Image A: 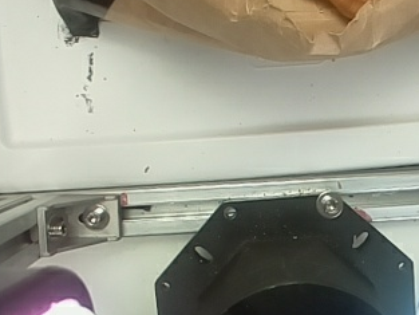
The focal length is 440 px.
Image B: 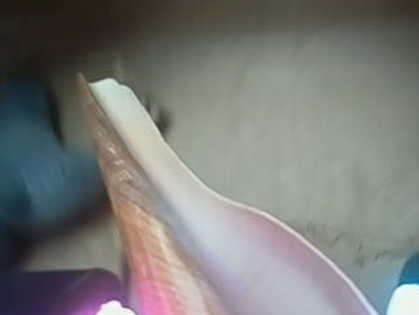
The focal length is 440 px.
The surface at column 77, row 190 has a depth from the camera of 14.5 centimetres.
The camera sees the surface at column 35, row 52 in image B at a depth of 18.8 centimetres.
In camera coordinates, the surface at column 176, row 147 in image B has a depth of 16.9 centimetres.
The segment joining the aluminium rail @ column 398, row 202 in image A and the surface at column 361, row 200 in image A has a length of 2.2 centimetres.
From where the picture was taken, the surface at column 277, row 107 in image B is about 16.3 centimetres away.
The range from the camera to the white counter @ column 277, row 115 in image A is 26.4 centimetres.
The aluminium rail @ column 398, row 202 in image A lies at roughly 25.7 centimetres from the camera.
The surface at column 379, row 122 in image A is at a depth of 25.7 centimetres.
